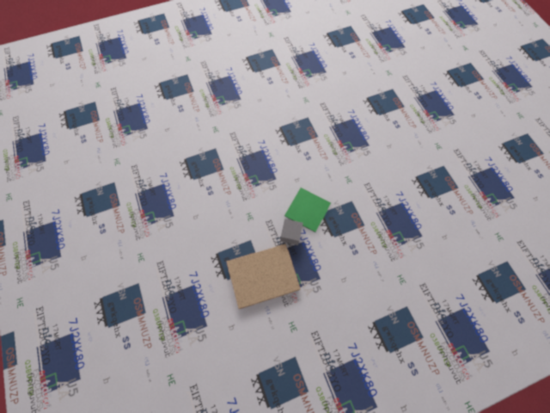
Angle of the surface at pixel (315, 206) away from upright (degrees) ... 90
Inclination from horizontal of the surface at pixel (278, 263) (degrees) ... 0
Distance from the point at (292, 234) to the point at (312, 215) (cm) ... 5.9
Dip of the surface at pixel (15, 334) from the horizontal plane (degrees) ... 0
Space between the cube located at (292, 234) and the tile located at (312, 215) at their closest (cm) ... 0.4
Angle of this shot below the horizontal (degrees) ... 70
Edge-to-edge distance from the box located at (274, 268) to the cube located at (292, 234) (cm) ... 0.5
